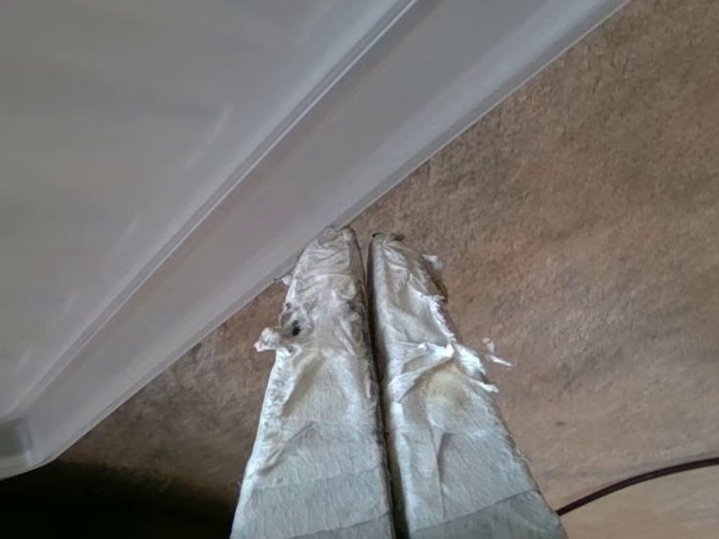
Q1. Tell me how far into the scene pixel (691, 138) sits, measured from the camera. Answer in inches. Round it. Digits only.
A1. 9

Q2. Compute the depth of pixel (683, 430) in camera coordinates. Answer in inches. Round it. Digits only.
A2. 17

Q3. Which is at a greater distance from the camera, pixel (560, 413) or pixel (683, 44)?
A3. pixel (560, 413)

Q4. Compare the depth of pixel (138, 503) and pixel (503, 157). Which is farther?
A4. pixel (138, 503)

